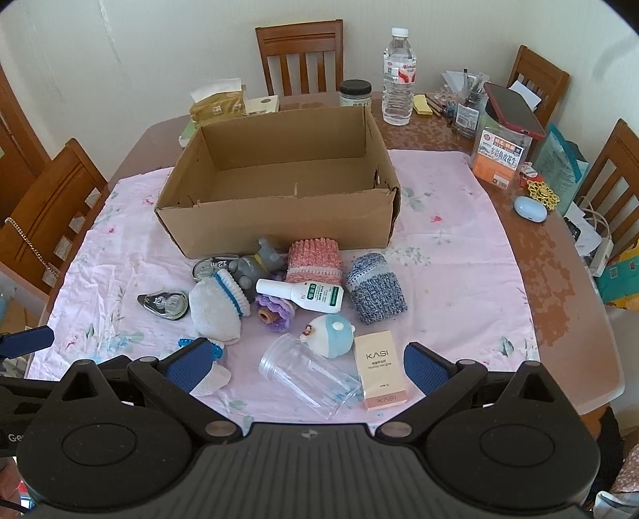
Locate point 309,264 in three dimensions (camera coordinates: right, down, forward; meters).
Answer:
(0.000, -0.011, 0.342)

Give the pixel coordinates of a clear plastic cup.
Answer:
[307,375]

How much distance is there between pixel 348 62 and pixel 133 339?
4.546 feet

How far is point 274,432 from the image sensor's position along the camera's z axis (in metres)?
0.055

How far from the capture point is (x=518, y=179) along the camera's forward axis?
44.8 cm

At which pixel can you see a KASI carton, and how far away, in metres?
(379,371), 0.275 metres

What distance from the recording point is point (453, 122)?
1.775 ft

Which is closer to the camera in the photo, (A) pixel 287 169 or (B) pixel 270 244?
(B) pixel 270 244

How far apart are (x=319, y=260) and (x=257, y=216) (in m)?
0.087

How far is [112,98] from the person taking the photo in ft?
3.875

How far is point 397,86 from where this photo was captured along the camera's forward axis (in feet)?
1.619

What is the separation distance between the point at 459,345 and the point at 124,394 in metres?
0.323

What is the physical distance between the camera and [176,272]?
39.9 centimetres

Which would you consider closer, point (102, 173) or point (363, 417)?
point (363, 417)

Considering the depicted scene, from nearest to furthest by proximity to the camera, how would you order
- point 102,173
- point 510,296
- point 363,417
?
point 363,417 → point 510,296 → point 102,173

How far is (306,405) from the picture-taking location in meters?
0.287

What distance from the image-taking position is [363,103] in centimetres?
55.9

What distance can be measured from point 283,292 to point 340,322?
0.070m

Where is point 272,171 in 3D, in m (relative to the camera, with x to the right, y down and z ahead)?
(-0.066, -0.180, 0.503)
